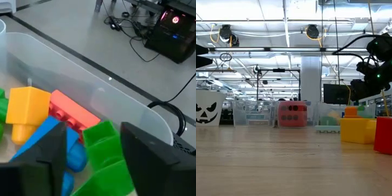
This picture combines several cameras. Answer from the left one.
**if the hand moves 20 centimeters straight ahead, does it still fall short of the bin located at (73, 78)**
No.

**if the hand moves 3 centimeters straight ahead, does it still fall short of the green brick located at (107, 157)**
No.

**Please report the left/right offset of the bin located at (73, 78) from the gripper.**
Left: 16 millimeters.

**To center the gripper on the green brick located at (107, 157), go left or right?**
Right.

